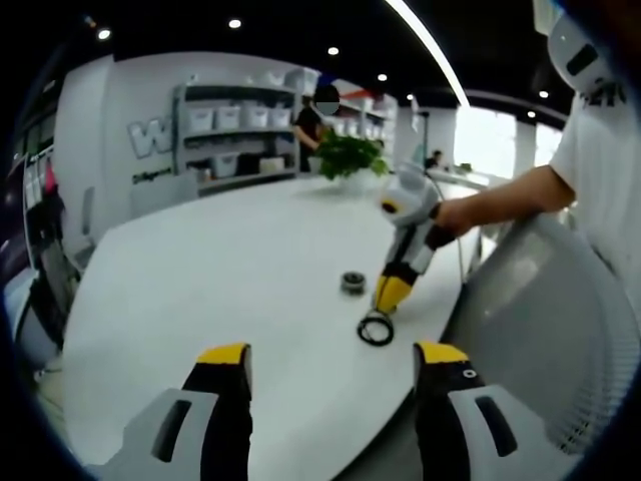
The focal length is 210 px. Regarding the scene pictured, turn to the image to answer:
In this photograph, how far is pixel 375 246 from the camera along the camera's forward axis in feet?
1.593

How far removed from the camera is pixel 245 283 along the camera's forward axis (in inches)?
13.55

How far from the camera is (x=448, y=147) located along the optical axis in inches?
159.92

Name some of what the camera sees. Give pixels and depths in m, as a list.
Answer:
- plant (346,154): 0.871 m

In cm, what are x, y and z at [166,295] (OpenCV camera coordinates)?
(-28.6, 8.5, 29.3)

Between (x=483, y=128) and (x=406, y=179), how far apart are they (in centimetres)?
528.0

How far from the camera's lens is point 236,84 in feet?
5.271

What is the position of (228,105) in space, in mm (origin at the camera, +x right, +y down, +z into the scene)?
(-1237, -1770, 2034)

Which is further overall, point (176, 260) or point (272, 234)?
point (272, 234)

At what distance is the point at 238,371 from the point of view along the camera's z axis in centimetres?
7.8

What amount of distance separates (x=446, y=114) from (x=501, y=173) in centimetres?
190.8

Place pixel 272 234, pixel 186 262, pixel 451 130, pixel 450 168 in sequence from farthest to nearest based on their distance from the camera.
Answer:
pixel 451 130 → pixel 450 168 → pixel 272 234 → pixel 186 262

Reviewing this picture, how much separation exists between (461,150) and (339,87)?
3058mm

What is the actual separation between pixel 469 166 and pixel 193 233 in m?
4.330

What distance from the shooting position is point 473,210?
0.260m

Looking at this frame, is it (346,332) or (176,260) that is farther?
(176,260)

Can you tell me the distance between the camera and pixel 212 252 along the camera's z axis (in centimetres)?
44.4

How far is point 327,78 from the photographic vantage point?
2891 mm
